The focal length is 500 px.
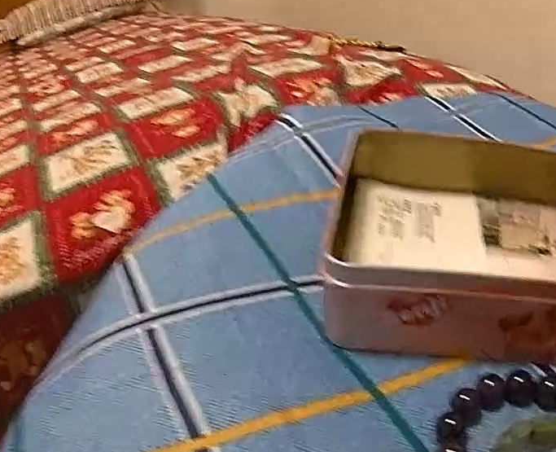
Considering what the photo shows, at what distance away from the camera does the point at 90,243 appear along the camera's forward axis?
35.7cm

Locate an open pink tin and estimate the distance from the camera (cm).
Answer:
(518, 312), 19.0 cm

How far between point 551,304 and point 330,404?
102mm

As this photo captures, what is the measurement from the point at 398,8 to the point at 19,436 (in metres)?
1.887

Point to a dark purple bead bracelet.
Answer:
[518,389]

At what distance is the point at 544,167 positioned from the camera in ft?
0.981

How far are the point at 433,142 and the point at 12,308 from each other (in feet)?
1.023

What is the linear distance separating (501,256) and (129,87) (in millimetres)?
584

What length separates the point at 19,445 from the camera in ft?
0.598

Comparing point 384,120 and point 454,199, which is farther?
point 384,120

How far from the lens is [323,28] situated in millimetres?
2168

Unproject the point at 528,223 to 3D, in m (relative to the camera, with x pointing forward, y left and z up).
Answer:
(0.297, -0.160, 0.008)

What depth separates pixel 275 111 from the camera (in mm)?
485

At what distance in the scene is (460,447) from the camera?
0.162 m

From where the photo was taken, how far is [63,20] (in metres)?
1.615

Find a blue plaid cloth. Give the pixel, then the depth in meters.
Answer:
[249, 393], 0.195 meters

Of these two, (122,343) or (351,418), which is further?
(122,343)

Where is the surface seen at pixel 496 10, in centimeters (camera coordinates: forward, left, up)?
(138.8, -64.0, 73.0)

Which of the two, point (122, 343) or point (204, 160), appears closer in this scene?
point (122, 343)

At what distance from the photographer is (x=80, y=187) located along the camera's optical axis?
409mm
